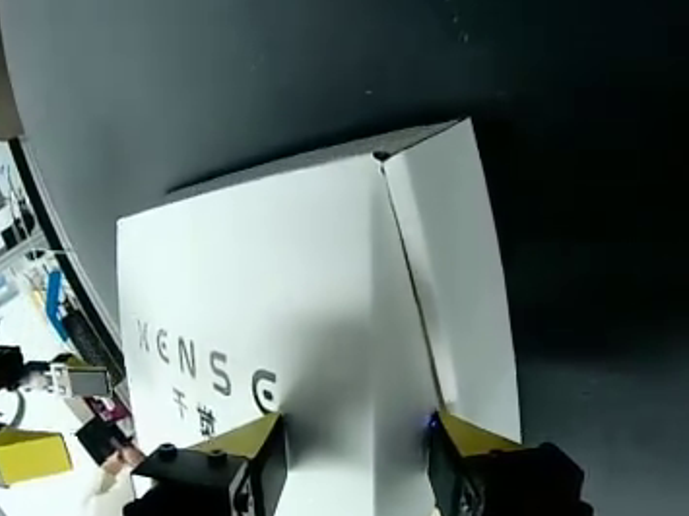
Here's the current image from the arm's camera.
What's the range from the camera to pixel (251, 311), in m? Around 0.117 m.
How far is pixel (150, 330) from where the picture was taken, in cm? About 18.0 cm.
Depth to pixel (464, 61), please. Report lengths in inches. Roughly 3.7 in.
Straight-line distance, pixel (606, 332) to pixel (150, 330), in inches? Roughly 7.4 in in a straight line.
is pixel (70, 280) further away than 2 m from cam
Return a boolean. false
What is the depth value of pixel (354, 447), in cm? I'd say 9.2 cm.
